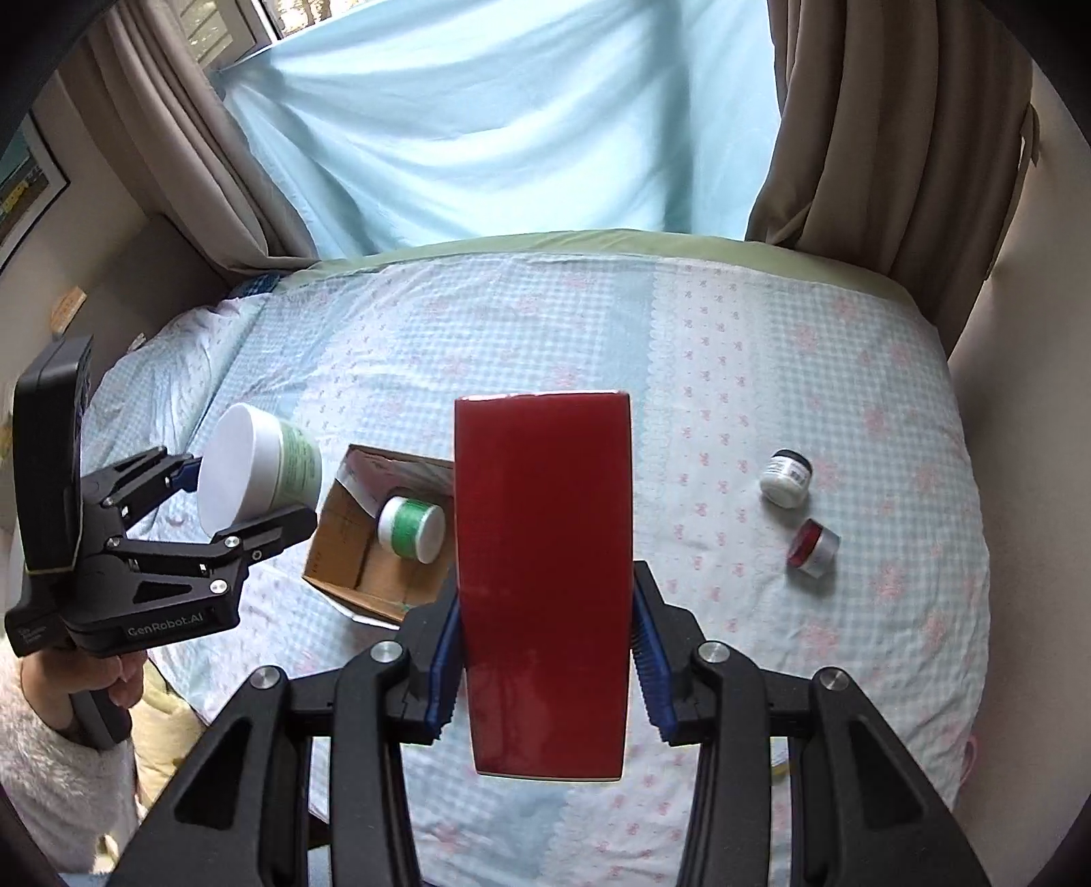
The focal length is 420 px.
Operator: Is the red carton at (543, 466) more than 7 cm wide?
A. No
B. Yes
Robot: A
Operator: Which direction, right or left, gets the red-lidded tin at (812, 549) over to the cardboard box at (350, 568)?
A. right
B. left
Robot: B
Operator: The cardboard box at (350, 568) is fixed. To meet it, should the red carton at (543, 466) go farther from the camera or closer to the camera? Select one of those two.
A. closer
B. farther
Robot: B
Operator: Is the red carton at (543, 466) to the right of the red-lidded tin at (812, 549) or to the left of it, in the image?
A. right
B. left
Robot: B
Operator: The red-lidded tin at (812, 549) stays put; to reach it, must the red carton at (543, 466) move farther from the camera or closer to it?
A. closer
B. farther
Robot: B
